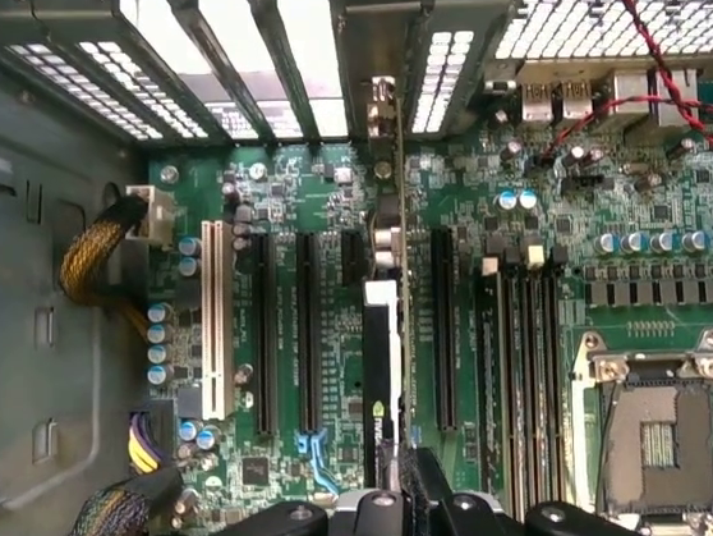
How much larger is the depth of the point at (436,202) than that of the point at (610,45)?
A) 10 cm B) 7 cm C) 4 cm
C
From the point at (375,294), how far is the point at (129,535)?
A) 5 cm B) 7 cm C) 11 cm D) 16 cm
C
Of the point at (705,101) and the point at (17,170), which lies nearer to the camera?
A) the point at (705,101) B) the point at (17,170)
B
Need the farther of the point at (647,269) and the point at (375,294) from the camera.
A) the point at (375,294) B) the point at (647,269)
B
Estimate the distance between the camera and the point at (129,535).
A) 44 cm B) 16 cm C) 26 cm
B
